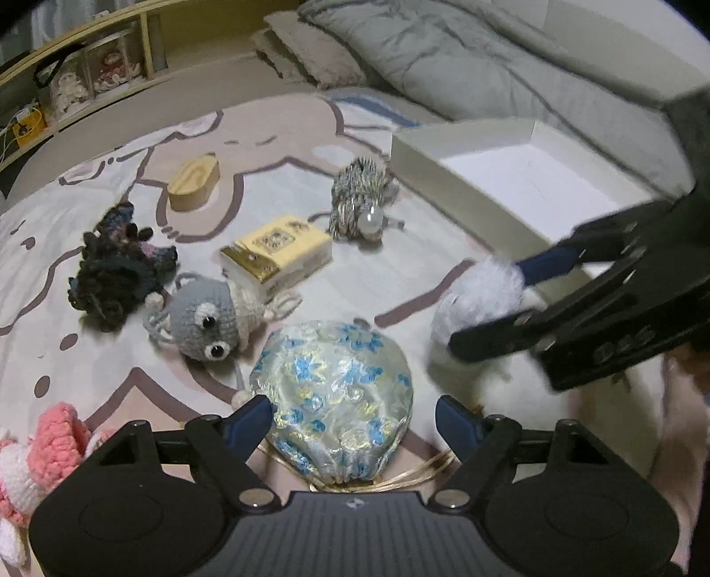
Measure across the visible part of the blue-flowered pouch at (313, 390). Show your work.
Real span ≈ 8.6 cm
Edge pixels: (257, 360), (402, 438)
Span in the image = √((402 − 257)² + (438 − 360)²) = 165 px
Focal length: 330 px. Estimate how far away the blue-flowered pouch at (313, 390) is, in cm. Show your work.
Distance = focal length × real span ÷ span in the image = 330 × 8.6 ÷ 165 = 17.2 cm
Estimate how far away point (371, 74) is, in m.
0.637
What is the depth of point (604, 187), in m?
0.369
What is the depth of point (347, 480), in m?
0.142
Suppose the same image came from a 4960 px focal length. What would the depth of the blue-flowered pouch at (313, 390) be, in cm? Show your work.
Distance = focal length × real span ÷ span in the image = 4960 × 8.6 ÷ 165 = 258.5 cm
